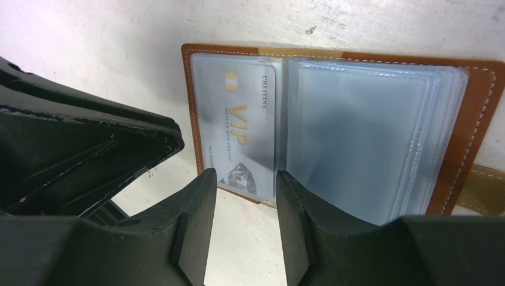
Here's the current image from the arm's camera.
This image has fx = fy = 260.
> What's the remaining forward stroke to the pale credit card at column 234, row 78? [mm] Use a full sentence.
To be level with the pale credit card at column 234, row 78, the gripper must still advance 41 millimetres.
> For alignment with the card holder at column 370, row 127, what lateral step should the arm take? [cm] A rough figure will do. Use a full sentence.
In the left-right direction, the card holder at column 370, row 127 is displaced from the claw by 6 centimetres to the right.
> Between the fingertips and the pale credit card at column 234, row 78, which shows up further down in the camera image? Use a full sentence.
In the camera image, the fingertips appear further down.
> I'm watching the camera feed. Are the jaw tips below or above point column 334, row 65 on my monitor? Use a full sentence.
The jaw tips appear below point column 334, row 65 in the image.
